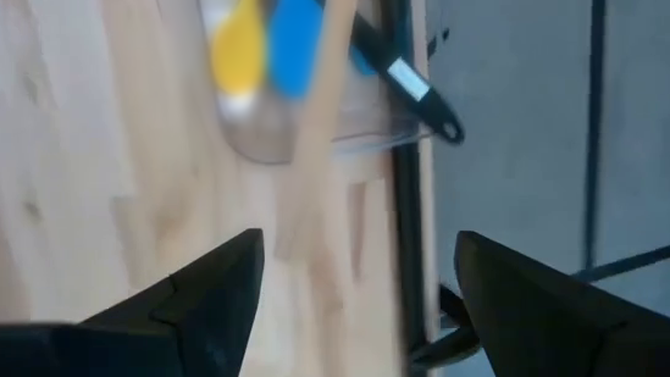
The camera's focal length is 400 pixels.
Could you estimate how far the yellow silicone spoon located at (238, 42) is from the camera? 11.8 inches
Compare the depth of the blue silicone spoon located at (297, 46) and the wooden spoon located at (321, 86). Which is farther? The blue silicone spoon
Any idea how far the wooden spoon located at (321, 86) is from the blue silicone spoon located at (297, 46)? 3.3 inches
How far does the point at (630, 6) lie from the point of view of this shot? 65.5 inches
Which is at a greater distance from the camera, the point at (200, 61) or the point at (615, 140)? The point at (615, 140)
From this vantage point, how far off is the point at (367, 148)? 14.8 inches
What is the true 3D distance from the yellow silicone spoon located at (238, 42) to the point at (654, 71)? 84.8 inches
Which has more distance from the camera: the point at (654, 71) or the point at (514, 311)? The point at (654, 71)
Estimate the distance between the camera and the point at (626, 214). 74.8 inches
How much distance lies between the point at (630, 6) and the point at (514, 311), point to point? 84.1 inches
